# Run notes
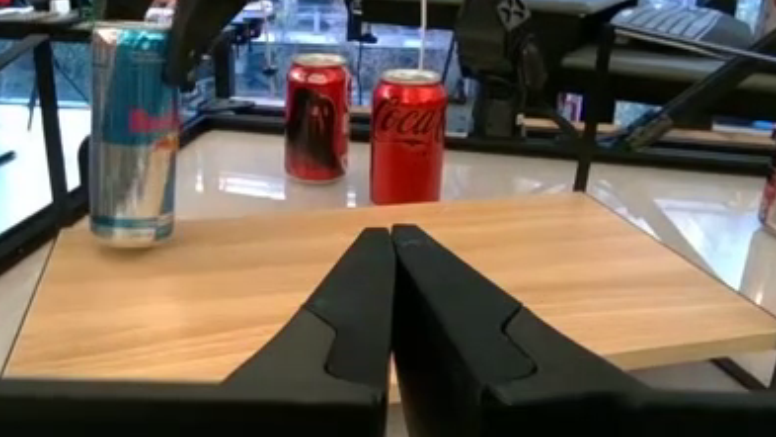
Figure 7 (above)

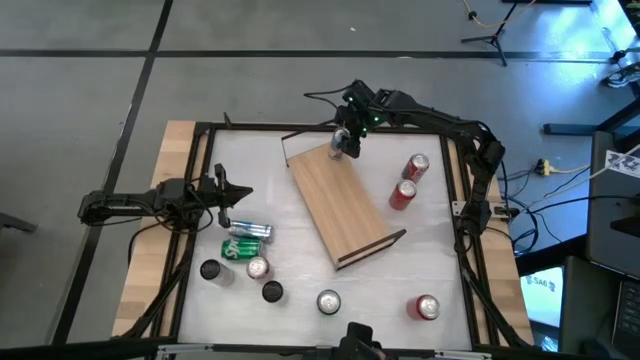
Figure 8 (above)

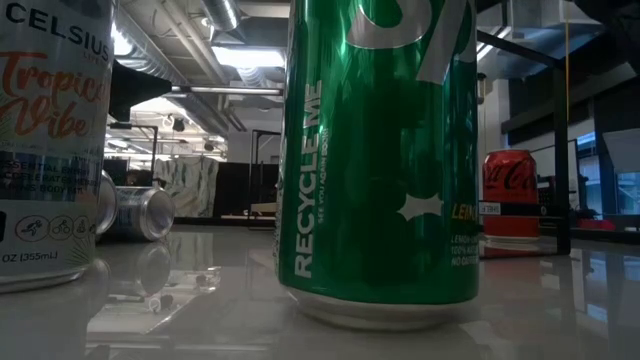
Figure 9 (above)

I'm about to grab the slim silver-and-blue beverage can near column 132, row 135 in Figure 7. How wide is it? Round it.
About 0.05 m, judging by the image.

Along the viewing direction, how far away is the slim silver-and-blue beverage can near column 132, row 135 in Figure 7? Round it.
About 0.37 m from the camera.

